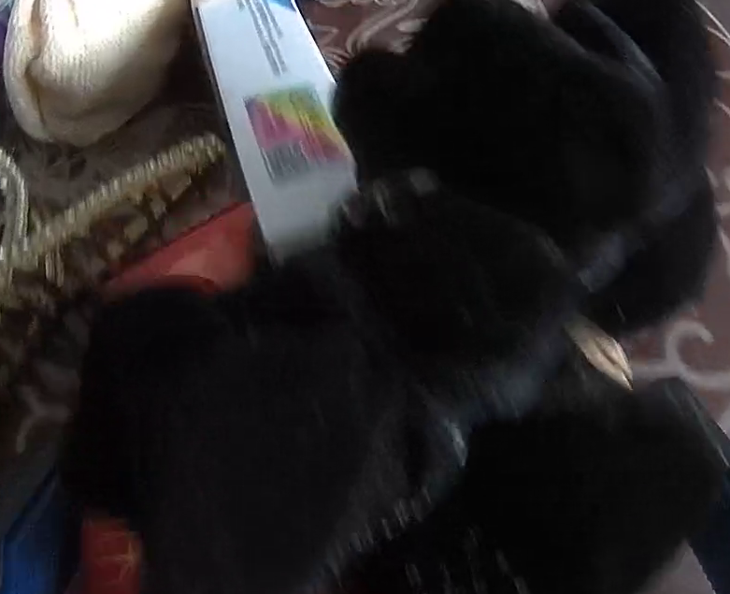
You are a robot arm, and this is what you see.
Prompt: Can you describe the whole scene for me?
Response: Soft-looking black items fill much of a blurry view, lying over a brown surface with pale swirling patterns. A white box with blue print and a colourful patch sticks out near the top, with a cream knitted item and a pale beaded-looking strand to its left. Bits of red and blue show around the edges of the black items.

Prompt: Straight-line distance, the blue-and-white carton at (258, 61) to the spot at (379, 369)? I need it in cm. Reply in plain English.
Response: Somewhere around 7.6 cm.

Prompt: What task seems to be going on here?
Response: Possibly handling or sorting assorted items; it's unclear

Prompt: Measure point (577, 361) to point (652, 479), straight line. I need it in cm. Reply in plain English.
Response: approx 2.1 cm

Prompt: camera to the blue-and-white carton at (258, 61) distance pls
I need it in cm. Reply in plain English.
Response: 10.8 cm or so.

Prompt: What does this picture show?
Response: It shows a blurry close-up of dark, soft-looking items piled with a white printed box, a cream knitted item and other things on a patterned brown surface.

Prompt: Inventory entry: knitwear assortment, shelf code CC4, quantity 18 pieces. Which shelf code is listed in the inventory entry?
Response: Shelf code CC4

